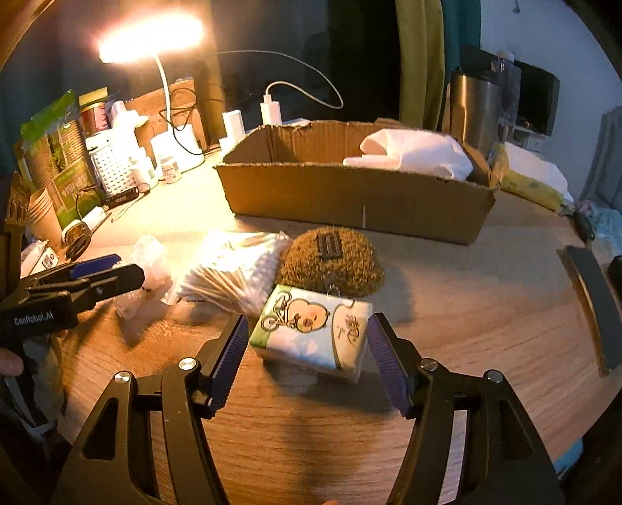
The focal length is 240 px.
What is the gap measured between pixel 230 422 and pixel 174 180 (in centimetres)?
38.2

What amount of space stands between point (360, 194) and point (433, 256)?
0.276 feet

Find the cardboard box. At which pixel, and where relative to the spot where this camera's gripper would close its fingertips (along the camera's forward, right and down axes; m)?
[350,197], offset (0.064, 0.035, -0.083)

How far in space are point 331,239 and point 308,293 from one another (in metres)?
0.046

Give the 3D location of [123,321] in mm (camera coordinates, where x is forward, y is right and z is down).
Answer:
(165, -168, 61)

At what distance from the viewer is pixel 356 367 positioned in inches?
4.44

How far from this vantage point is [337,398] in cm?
12.0

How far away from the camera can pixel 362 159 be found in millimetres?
190

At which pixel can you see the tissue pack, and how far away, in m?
(315, 333), 0.125 m

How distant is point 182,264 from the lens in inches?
8.33

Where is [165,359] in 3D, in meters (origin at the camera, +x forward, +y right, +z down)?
(0.141, -0.104, 0.078)

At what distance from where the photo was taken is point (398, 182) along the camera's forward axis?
0.544 feet

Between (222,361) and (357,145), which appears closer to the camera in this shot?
(222,361)

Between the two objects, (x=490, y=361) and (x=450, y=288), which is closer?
(x=490, y=361)

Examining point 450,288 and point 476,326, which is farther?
point 450,288

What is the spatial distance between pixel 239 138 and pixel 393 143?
0.952ft

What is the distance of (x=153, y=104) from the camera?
1.103 ft

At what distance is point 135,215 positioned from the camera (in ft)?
0.974

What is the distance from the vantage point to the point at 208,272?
169mm
